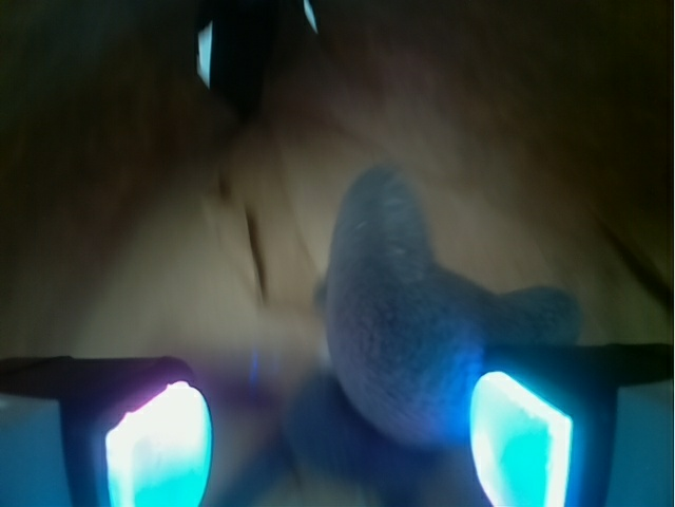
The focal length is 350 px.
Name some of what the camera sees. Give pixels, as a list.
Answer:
- gray animal [418,318]

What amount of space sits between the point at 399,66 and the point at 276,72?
0.037 metres

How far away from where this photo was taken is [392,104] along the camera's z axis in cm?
10.5

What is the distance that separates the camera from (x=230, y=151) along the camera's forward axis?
0.106m

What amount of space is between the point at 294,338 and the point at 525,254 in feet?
0.229

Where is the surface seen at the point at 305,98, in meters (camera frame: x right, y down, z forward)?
(-0.005, -0.049, 0.105)

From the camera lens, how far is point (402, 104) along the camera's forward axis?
10.5cm

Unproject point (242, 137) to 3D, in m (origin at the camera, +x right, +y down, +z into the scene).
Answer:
(-0.024, -0.037, 0.106)

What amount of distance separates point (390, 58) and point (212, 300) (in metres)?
0.088

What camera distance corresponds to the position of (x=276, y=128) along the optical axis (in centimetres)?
10.6

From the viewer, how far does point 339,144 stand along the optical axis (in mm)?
107

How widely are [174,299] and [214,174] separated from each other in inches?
1.53

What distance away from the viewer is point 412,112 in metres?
0.105

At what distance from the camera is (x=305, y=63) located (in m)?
0.103

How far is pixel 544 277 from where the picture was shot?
0.096m
